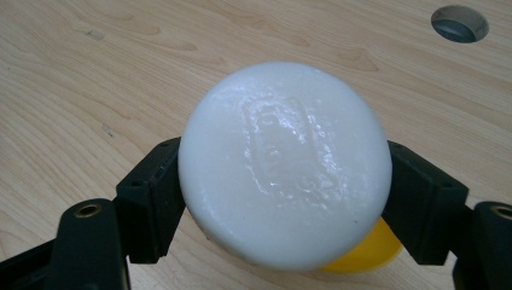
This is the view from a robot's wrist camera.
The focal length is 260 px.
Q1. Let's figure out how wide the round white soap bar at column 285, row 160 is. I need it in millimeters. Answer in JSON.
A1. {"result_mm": 60}

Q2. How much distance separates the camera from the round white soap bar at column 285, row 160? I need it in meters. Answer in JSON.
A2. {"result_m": 0.073}

